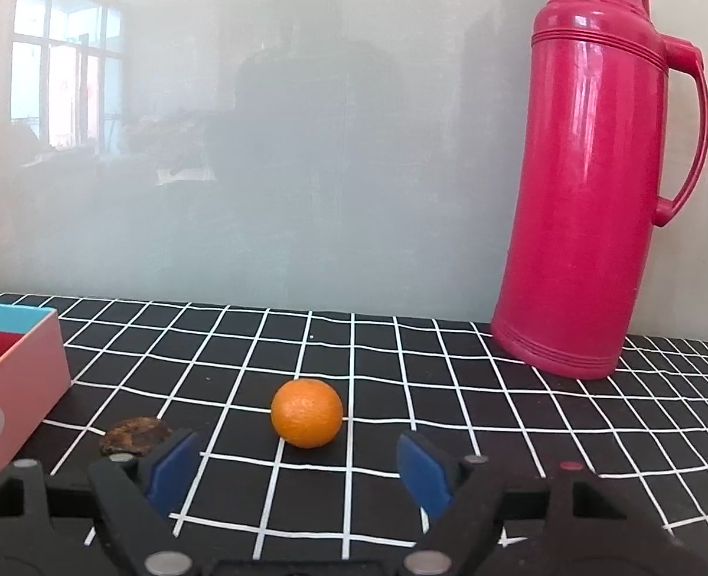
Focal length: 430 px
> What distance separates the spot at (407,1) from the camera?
0.355 m.
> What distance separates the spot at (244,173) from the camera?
0.407 m.
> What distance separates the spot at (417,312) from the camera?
0.454 m.
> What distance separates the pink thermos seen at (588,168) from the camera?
0.305 m.
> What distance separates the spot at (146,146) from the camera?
0.393 m.
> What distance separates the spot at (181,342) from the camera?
0.333 m.
